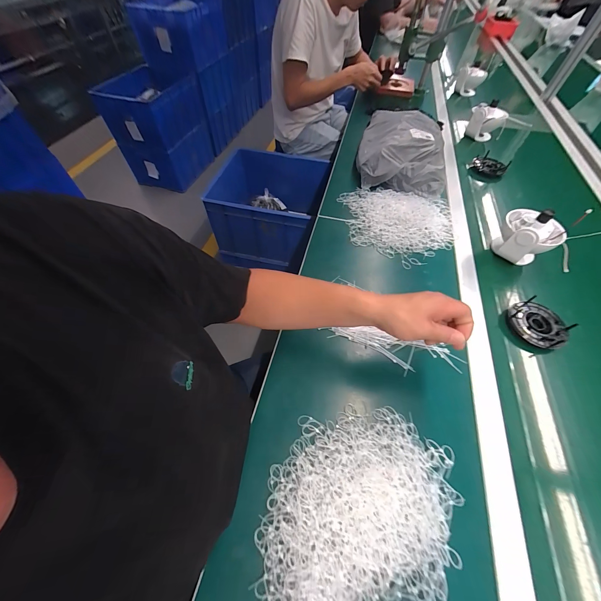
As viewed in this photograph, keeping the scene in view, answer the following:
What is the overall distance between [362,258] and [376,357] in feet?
0.803

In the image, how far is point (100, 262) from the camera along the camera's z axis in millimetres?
197

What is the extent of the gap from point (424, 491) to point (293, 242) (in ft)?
2.921

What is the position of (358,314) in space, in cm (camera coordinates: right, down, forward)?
(7.9, 1.9, 35.5)

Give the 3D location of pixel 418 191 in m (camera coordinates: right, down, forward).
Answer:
(0.331, -0.306, 0.721)

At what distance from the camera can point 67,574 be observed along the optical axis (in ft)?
0.502

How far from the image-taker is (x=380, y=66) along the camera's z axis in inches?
42.59

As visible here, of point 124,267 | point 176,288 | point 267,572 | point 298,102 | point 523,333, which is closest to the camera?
point 124,267

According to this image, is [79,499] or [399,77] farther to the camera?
[399,77]

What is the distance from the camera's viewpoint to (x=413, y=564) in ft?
0.996

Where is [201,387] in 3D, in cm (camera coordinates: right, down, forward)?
(-11.1, 9.8, 28.8)

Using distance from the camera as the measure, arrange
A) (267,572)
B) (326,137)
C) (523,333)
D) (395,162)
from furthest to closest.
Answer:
(326,137), (395,162), (523,333), (267,572)

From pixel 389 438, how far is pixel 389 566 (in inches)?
5.31

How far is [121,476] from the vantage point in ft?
0.627

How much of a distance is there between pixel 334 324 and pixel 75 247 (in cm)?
30.3

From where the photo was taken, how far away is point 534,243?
0.532 meters

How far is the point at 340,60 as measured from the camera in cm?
115.2

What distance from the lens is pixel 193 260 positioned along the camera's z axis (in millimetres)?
300

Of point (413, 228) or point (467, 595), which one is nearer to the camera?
point (467, 595)

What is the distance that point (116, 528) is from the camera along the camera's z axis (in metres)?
0.183

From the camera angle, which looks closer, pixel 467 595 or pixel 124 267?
pixel 124 267

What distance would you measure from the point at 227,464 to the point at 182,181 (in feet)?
6.334

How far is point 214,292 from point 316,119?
4.134 feet
